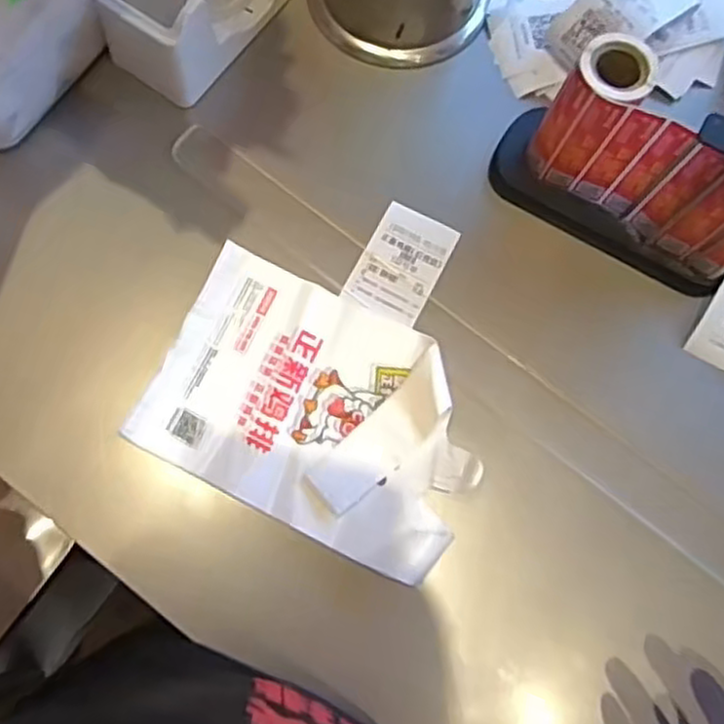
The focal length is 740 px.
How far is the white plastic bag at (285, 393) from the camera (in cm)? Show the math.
Opposite edges: (149, 384), (451, 543)
Physical size ≈ 22.4 cm
Size in the image = √((451 − 149)² + (543 − 384)²) = 341 px
Depth = focal length × physical size / size in the image = 740 × 22.4 / 341 = 48.6 cm
